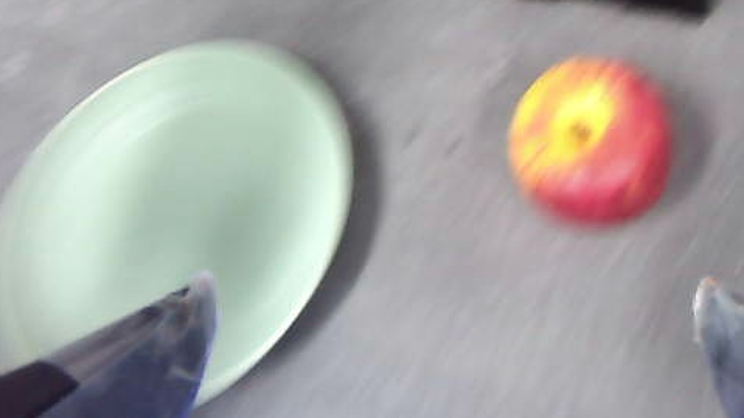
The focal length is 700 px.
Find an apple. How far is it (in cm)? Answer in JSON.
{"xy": [589, 139], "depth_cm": 28.8}
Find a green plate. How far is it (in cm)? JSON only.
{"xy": [208, 159], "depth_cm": 40.2}
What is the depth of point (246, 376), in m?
0.343
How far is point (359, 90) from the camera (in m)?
0.399
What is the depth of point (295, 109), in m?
0.386
